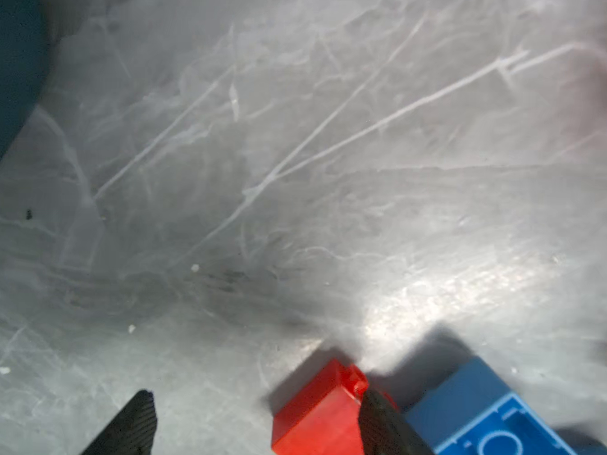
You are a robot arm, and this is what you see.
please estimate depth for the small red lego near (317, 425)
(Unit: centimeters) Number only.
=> 11.1
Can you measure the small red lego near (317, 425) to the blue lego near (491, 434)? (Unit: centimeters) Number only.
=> 5.6
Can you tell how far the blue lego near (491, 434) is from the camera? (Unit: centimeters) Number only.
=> 10.5
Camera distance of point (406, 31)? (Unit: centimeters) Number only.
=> 10.4
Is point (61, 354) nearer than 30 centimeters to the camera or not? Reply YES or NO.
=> YES.
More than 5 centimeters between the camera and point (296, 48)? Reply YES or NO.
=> YES.
